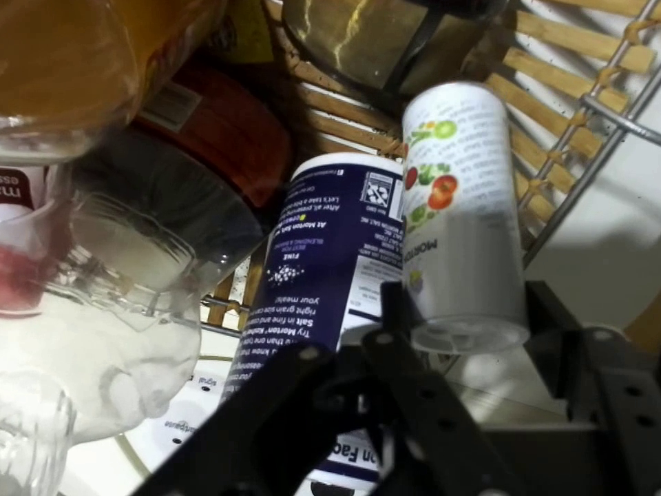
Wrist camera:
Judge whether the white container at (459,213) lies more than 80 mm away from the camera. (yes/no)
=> Yes.
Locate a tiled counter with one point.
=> This photo doesn't show any tiled counter.
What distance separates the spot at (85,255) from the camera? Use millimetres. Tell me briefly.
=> Along the camera's viewing axis, the spot at (85,255) is 174 mm out.
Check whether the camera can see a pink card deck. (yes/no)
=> No.
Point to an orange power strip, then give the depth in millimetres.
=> This image doesn't seem to have an orange power strip in it.
